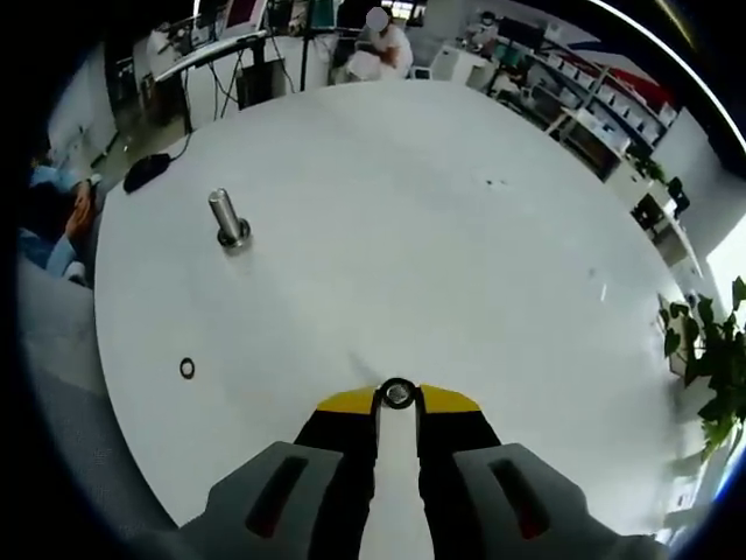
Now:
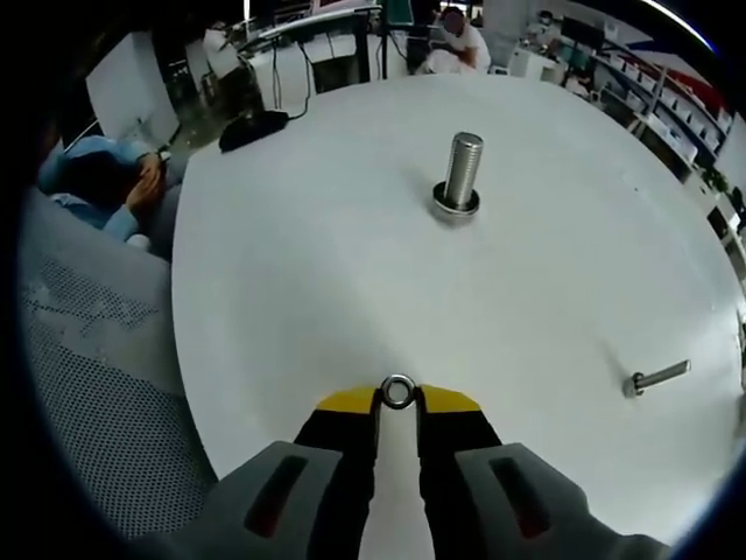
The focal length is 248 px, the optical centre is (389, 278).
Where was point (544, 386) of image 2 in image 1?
[275, 378]
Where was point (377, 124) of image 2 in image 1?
[222, 162]
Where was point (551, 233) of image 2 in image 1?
[318, 249]
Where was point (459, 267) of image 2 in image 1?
[227, 287]
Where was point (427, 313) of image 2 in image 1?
[203, 320]
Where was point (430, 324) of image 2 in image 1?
[204, 328]
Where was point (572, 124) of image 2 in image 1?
[440, 122]
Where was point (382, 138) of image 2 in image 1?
[219, 178]
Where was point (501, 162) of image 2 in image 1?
[303, 185]
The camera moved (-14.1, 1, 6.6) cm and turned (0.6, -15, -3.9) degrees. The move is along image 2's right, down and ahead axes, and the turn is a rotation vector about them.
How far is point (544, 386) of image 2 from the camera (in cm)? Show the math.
In image 1: (275, 378)
Lens distortion: too large to triangulate
Estimated depth ≈ 11.7 cm
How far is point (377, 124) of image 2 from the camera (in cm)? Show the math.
In image 1: (222, 162)
Lens distortion: too large to triangulate
Estimated depth ≈ 26.7 cm
